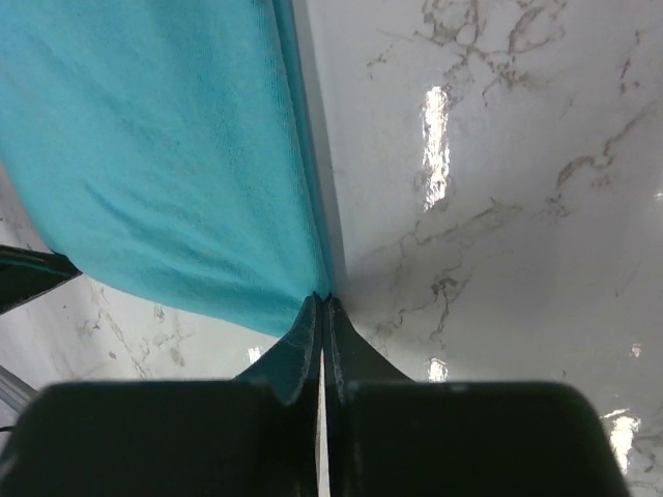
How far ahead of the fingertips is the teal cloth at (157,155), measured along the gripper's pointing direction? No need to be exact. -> Approximately 6 centimetres
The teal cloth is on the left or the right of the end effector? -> Left
